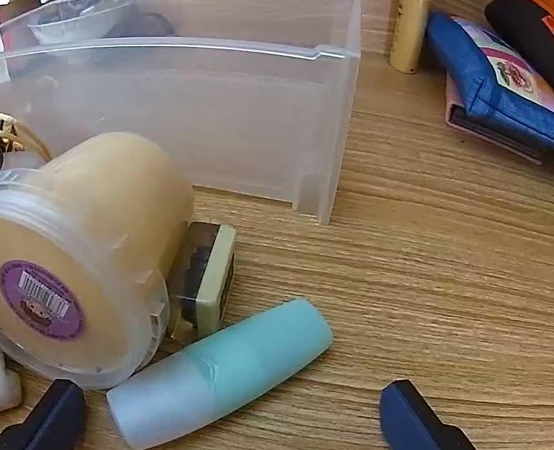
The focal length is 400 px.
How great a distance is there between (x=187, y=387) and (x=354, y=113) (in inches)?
8.83

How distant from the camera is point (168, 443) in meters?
0.10

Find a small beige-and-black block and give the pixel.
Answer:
[205,272]

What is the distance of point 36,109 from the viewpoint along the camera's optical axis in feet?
0.55

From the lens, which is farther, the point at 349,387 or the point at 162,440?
the point at 349,387

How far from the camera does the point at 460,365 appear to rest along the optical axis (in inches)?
4.99

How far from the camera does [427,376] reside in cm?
12.3

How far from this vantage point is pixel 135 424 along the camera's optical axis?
0.09 metres

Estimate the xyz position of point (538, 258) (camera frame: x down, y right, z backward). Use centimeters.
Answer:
(1.2, 13.8, -17.5)

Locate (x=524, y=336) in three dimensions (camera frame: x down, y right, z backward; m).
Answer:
(0.042, 0.106, -0.138)

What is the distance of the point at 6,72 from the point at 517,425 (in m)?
0.27

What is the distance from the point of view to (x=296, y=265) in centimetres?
15.6

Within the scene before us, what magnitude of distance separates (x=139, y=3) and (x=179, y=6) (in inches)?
1.38

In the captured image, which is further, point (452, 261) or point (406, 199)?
point (406, 199)

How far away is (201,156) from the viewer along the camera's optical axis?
17.2 cm

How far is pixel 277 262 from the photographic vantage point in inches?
6.18

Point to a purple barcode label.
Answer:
(43,300)

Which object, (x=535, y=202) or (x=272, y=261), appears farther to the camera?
(x=535, y=202)
